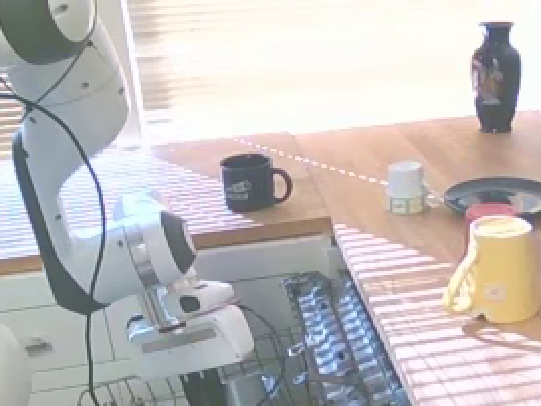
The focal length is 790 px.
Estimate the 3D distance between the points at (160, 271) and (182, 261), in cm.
3.0
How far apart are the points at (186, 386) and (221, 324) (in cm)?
13.2
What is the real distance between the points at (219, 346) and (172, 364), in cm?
9.3
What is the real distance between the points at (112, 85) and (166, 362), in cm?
43.9
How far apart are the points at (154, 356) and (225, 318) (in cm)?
14.3
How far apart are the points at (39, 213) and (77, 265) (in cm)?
8.8
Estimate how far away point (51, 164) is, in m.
0.838
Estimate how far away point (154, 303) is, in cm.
105.4
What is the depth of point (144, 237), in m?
0.962
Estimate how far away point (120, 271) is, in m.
0.956
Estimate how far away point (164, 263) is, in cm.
97.1
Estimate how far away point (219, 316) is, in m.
1.038
